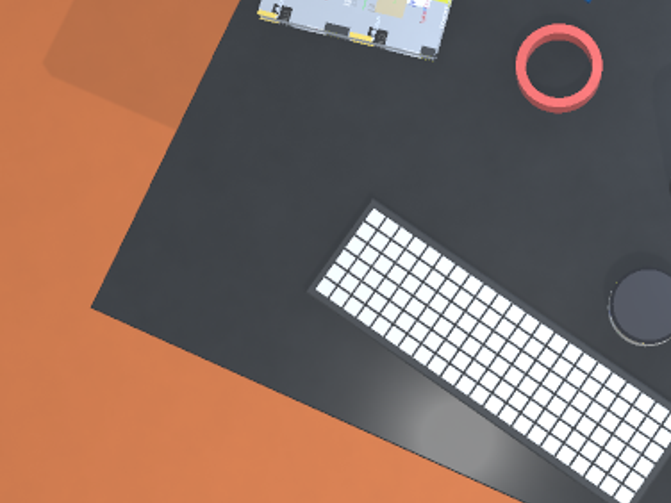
Compute the depth of the can at (x=646, y=305) in camera coordinates. 1.40 meters.
Compute the depth of the keyboard at (x=500, y=357) in camera coordinates. 1.44 meters.
Compute the depth of the surface at (x=373, y=296) in camera coordinates. 1.46 meters.
Compute the depth of the surface at (x=322, y=295) in camera coordinates. 1.48 meters.
Compute the depth of the surface at (x=498, y=309) in camera coordinates. 1.44 meters.
